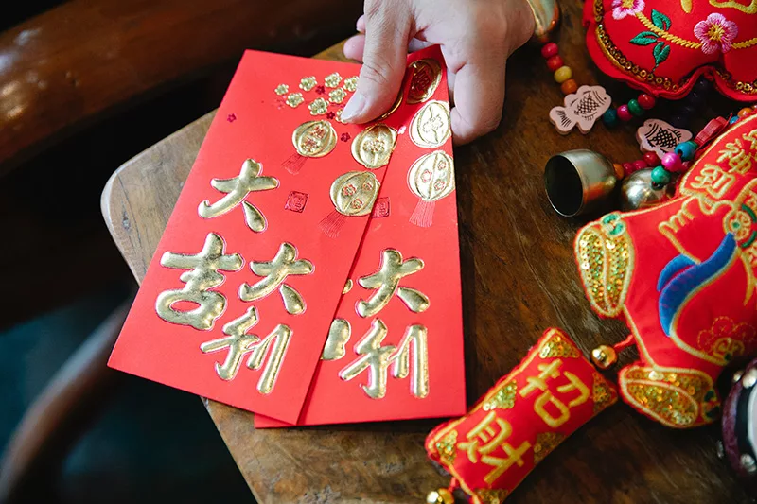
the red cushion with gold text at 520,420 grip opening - 0.033 m
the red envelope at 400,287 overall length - 0.162 m
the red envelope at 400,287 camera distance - 0.312 m
